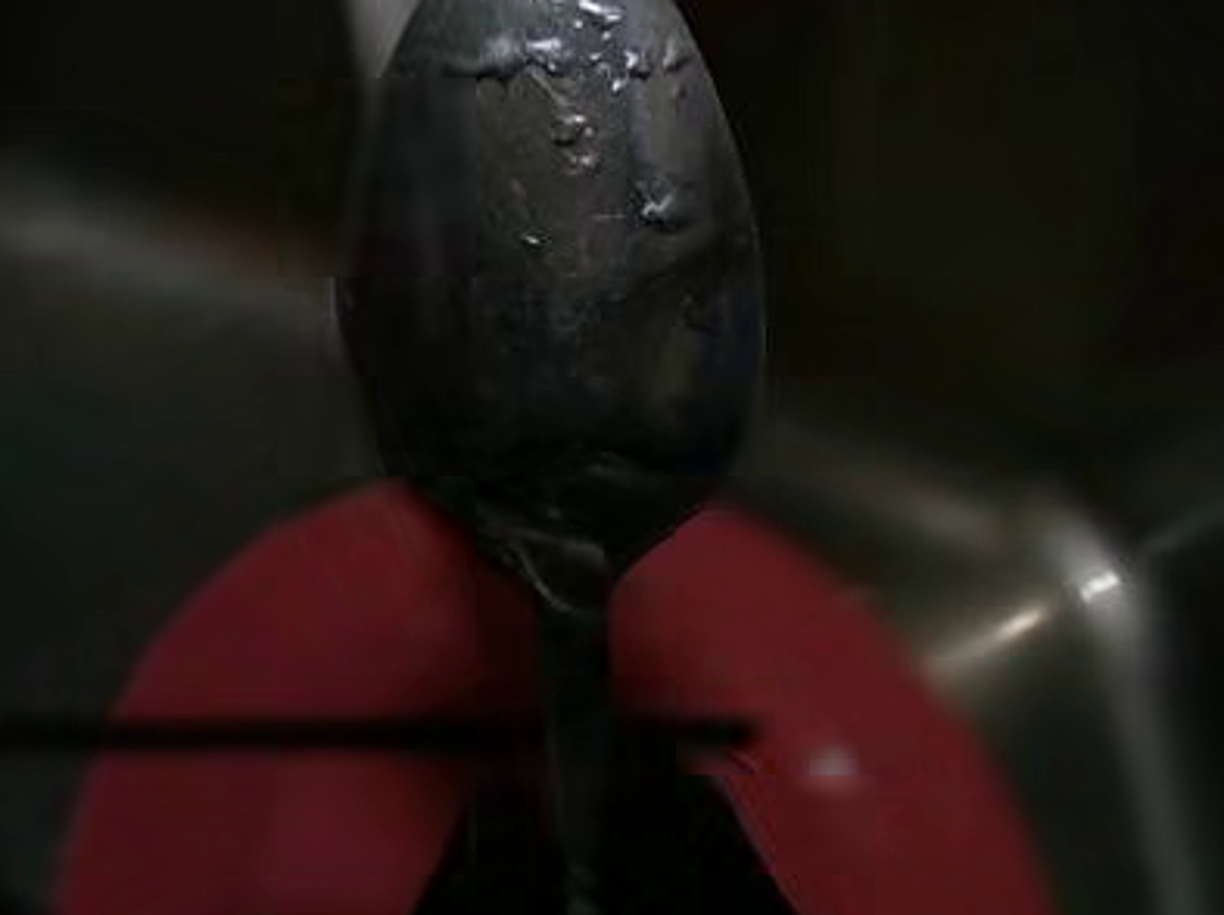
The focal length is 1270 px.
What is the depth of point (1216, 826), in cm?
38.7
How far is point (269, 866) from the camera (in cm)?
23.4
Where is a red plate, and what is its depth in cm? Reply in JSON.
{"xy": [238, 897], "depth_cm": 22.9}
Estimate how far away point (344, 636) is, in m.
0.246
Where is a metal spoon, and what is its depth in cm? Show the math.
Location: (549, 290)
Edges: (416, 483), (758, 378)
Apparent span = sqrt((758 - 416)^2 + (483 - 378)^2) = 358 px
Actual span: about 3.3 cm
Distance from the camera = focal length * actual span / apparent span = 1270 * 3.3 / 358 = 11.7 cm
